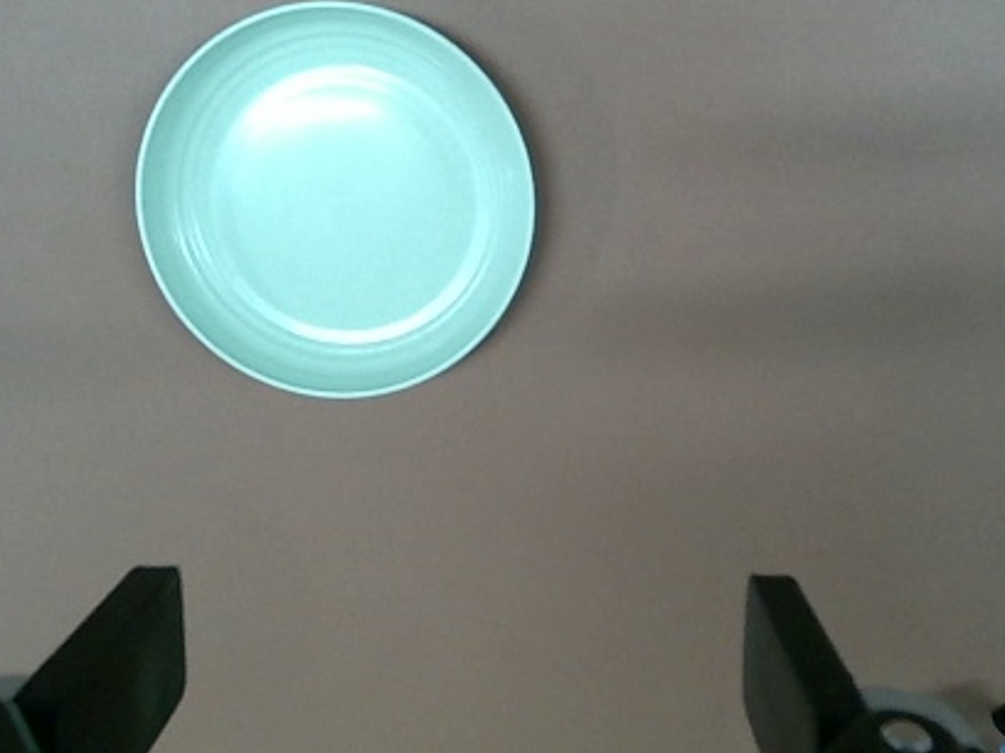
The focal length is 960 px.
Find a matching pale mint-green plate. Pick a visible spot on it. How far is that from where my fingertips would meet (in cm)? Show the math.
Where the fingertips would meet: pixel (467, 621), depth ≈ 16.4 cm
Matching pale mint-green plate: pixel (336, 190), depth ≈ 49.4 cm
Forward = object depth − fingertip depth = 49.4 − 16.4 = 33.0 cm
Right of the fingertips ≈ -8.8 cm
Down from the fingertips ≈ -9.9 cm
Straight-line distance = √(forward² + right² + down²) = √(33.0² + (-8.8)² + (-9.9)²) = 35.6 cm
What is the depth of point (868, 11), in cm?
47.7
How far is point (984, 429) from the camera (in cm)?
52.1
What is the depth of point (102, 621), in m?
0.129
